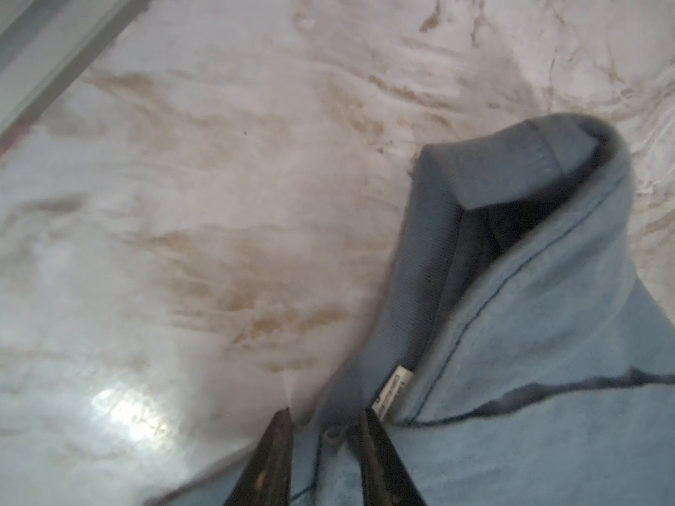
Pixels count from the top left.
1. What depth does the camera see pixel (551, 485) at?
11.9 centimeters
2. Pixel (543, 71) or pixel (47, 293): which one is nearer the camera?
pixel (47, 293)
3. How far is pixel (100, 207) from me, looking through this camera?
7.7 centimeters
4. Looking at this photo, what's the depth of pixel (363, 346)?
9.7 centimeters
